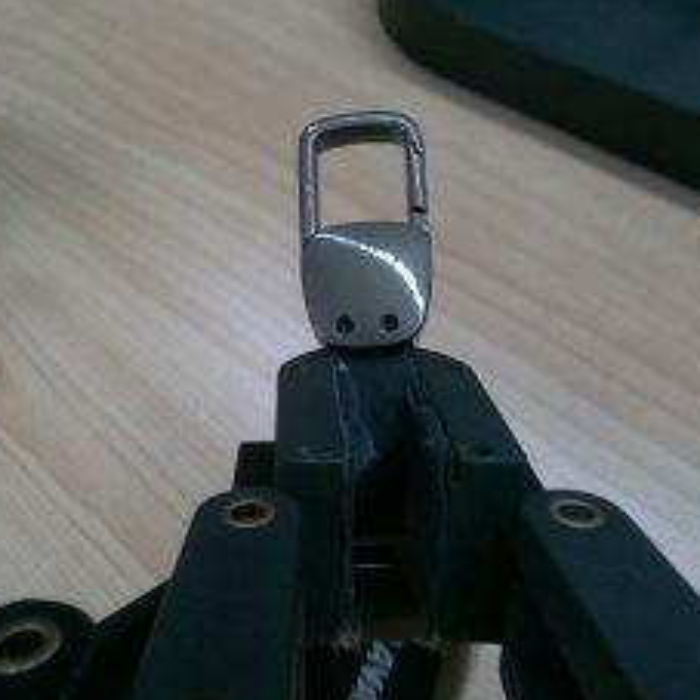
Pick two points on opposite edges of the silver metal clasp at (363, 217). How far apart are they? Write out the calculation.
True span ≈ 3.5 cm
Edges: (359, 112), (370, 346)
Span in pixels = √((370 - 359)² + (346 - 112)²) = 234 px
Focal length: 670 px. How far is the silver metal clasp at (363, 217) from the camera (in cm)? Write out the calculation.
Distance from the camera = focal length · true span / span in pixels = 670 · 3.5 / 234 = 10.0 cm
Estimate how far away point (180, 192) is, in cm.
26.2
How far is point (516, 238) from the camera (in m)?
0.23
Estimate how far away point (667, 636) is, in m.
0.05
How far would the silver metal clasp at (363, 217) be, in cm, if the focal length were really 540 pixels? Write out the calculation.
Distance from the camera = focal length · true span / span in pixels = 540 · 3.5 / 234 = 8.1 cm
